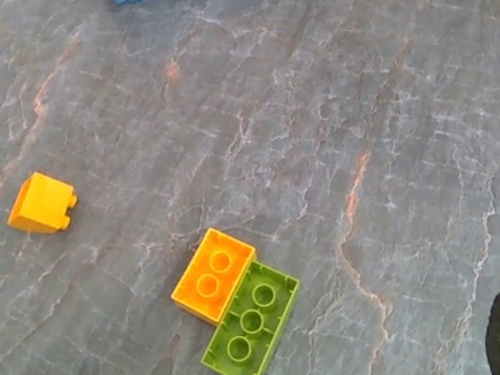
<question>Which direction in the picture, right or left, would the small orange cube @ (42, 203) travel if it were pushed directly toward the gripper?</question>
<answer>Right</answer>
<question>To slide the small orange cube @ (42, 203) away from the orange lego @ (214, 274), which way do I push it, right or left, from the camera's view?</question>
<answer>Left</answer>
